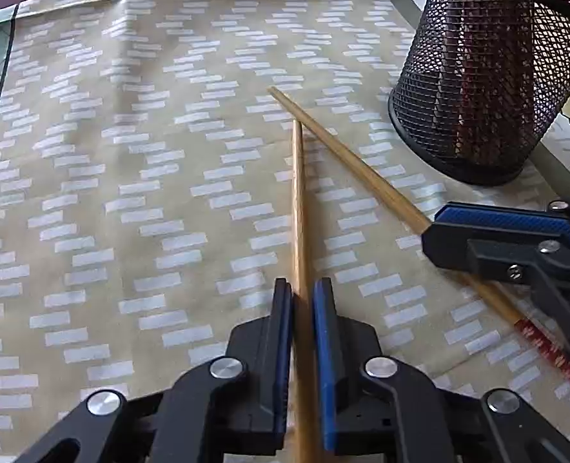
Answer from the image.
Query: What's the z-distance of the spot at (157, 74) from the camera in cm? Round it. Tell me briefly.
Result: Somewhere near 19 cm.
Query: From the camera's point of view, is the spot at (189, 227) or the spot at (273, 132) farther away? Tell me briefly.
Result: That would be the spot at (273, 132).
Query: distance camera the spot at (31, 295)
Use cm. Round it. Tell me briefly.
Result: The depth is 12 cm.
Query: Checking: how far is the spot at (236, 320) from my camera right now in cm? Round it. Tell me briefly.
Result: Approximately 13 cm.
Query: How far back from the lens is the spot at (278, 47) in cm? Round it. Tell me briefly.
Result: Depth: 21 cm.
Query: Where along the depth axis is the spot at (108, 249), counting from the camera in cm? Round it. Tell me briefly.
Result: Somewhere near 13 cm.
